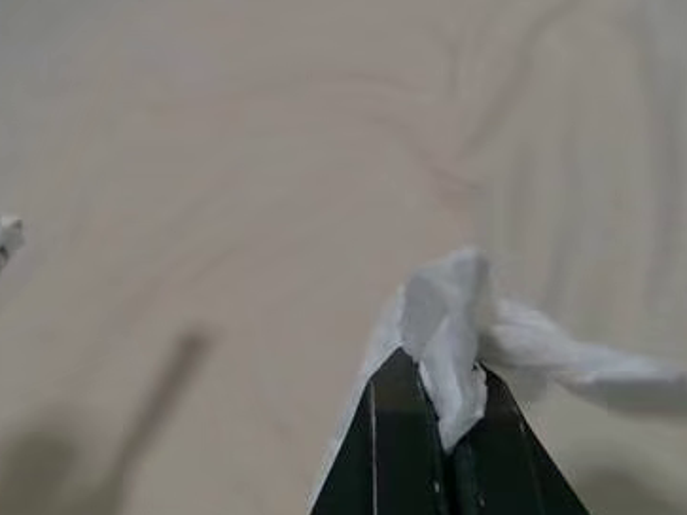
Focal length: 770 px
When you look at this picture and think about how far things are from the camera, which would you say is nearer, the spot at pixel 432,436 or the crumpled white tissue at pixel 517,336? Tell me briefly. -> It's the spot at pixel 432,436.
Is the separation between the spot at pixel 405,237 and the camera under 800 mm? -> Yes
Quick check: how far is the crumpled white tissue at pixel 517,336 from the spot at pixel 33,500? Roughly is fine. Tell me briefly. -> About 350 mm.
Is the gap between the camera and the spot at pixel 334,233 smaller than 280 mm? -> No
